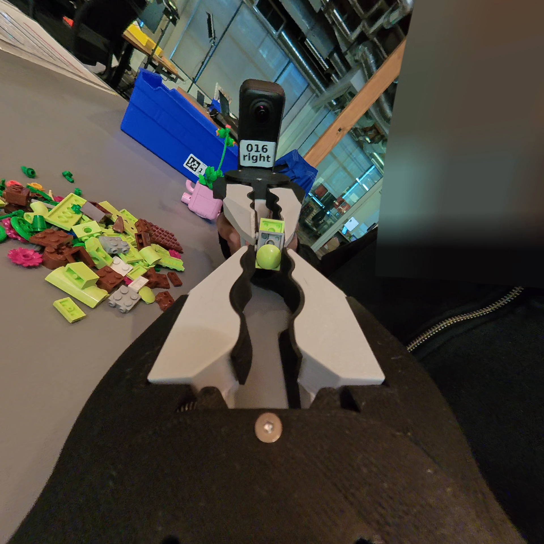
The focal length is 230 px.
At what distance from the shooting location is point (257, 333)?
0.269m

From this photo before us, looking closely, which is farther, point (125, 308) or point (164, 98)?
point (164, 98)

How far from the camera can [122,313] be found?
0.167m

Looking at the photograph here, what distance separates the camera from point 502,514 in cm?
4.2

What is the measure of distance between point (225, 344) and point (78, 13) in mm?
2342

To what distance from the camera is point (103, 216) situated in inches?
7.49

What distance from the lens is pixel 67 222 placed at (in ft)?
0.573

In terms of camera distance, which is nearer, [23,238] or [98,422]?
[98,422]

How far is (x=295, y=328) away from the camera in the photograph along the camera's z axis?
0.080 m

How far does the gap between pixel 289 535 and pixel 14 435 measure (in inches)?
5.03

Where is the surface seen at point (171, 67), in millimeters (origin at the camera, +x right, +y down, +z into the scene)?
(-1498, -3045, 3405)

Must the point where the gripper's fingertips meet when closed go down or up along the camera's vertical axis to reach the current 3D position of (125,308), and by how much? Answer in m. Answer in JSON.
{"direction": "down", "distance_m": 0.041}

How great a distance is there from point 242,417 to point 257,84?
265 millimetres

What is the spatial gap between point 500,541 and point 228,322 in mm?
75

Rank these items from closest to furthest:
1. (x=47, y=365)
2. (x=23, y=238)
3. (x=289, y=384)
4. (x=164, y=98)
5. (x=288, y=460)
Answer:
(x=288, y=460) → (x=47, y=365) → (x=23, y=238) → (x=289, y=384) → (x=164, y=98)

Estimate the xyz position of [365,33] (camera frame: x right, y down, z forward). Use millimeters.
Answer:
(1220, -3115, 2982)

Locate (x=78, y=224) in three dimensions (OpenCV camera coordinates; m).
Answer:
(-0.158, -0.039, 0.186)

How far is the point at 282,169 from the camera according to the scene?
7.942ft

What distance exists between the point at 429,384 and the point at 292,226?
5.09 inches

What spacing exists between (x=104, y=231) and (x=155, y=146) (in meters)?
0.326

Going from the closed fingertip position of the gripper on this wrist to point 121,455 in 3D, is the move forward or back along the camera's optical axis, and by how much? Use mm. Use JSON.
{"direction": "back", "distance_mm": 107}

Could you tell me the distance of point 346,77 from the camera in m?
3.716

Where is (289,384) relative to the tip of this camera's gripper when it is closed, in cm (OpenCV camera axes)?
(1.8, 13.0, 8.2)

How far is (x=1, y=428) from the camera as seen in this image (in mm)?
94

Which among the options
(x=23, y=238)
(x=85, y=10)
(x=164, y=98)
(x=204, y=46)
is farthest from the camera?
(x=204, y=46)

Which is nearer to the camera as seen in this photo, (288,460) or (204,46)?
(288,460)

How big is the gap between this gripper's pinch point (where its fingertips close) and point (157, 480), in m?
0.124
